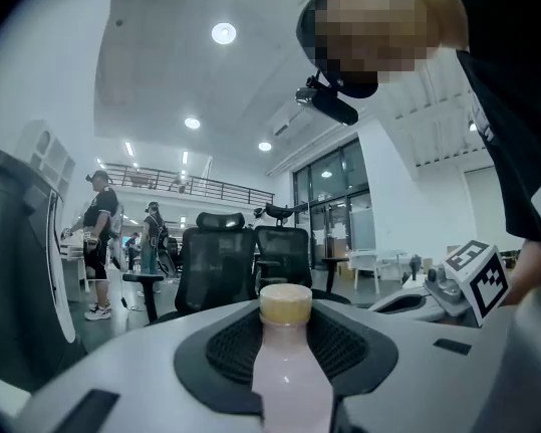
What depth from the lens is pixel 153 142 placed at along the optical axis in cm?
490.5

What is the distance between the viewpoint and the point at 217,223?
111.1 cm

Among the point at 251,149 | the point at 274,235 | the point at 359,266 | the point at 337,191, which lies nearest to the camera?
the point at 274,235

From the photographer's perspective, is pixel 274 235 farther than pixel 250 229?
Yes

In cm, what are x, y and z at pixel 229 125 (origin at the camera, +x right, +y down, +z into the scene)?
(-149.1, -327.1, 498.2)

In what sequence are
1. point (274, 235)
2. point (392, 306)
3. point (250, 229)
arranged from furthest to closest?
1. point (274, 235)
2. point (250, 229)
3. point (392, 306)

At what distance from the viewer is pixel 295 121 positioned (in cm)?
479.0

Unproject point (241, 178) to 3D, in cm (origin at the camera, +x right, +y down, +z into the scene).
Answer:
(-130.2, -170.8, 667.8)

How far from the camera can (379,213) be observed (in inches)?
136.28

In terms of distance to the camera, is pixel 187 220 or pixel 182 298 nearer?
pixel 182 298

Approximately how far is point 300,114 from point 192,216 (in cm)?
513.1

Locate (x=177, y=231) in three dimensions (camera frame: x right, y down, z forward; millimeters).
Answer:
(-3337, 487, 4971)

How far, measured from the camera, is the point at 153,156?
17.110 ft

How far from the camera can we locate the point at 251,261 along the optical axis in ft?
3.29

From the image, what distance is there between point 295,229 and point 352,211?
396.5cm

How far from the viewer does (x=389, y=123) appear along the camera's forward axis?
4.930ft

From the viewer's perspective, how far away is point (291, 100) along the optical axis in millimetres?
4031

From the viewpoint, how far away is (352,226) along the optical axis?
4.48m

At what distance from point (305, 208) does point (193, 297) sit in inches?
228.51

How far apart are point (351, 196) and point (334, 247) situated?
1860 mm

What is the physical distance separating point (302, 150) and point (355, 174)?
2259mm

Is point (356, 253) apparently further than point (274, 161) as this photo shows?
No

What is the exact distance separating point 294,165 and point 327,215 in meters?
2.64
